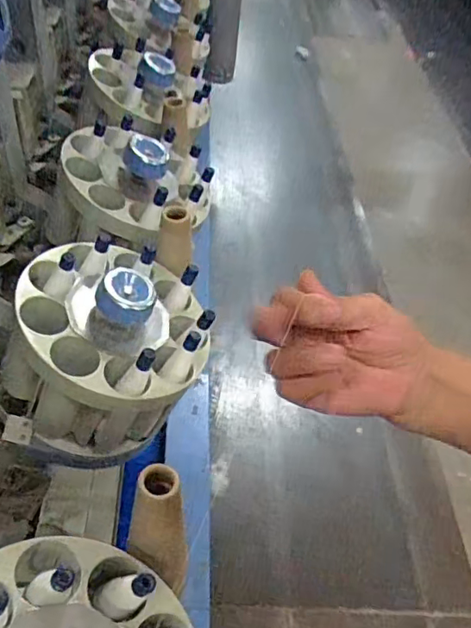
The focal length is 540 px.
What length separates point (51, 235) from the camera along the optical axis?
856 millimetres

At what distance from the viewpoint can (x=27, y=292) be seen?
64.1 cm

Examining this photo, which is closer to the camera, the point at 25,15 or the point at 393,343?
the point at 393,343

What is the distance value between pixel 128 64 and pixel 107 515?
878 millimetres

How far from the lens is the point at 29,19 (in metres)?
1.038

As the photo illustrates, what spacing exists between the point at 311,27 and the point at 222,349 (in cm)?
145.2

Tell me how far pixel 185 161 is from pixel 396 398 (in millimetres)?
649

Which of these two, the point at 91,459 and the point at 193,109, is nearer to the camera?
the point at 91,459

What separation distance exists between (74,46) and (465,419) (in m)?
1.310

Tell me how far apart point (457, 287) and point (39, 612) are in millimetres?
1770

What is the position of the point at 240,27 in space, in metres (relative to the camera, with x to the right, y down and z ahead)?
(0.003, -0.923, 1.914)

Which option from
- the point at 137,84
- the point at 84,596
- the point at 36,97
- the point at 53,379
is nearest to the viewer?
the point at 84,596

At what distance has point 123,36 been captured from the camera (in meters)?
1.165

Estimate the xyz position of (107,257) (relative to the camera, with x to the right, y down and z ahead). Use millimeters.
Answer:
(-169, -71, 704)

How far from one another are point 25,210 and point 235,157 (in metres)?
1.387

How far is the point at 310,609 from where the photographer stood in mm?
1143

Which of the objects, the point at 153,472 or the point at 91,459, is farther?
the point at 91,459

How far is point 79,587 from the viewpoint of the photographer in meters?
0.439

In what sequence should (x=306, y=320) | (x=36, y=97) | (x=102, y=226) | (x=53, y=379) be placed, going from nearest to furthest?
(x=306, y=320), (x=53, y=379), (x=102, y=226), (x=36, y=97)

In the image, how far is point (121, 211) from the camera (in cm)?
79.4

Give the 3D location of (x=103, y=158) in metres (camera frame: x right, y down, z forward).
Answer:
(-0.208, -0.236, 0.857)

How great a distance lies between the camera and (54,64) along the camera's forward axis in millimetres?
1214

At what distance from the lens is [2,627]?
391 millimetres
